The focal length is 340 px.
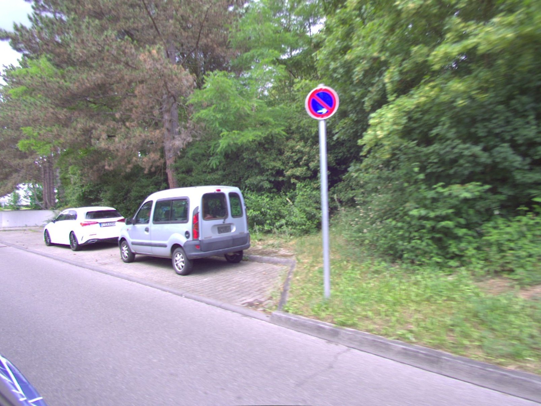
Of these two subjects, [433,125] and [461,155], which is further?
[433,125]

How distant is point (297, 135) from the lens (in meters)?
12.2

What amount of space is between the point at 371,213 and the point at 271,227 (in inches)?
145

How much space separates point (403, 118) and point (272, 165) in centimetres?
617

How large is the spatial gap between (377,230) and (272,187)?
5.19 m

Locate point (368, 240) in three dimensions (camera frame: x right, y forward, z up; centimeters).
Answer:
(214, 738, -79)

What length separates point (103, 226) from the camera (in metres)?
11.5

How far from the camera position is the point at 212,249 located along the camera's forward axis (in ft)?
22.5

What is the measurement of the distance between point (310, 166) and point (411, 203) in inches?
204

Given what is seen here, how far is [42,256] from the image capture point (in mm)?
10905

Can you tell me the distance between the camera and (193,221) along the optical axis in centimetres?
669

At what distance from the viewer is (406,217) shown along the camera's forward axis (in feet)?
20.0

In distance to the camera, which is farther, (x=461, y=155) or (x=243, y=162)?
(x=243, y=162)

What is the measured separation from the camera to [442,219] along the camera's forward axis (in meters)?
4.98

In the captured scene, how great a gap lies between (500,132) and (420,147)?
1006 millimetres

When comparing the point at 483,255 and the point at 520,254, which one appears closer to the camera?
the point at 520,254

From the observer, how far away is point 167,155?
632 inches

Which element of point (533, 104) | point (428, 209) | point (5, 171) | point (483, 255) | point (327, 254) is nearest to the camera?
point (533, 104)

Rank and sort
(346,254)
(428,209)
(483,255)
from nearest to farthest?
(483,255)
(428,209)
(346,254)

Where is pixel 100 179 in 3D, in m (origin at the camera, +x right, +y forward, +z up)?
(-9.27, 18.61, 1.27)

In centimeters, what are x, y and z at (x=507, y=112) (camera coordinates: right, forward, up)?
(290, 408, 107)

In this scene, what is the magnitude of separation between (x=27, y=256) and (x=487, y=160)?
13.2m

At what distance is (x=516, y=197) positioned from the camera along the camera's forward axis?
174 inches
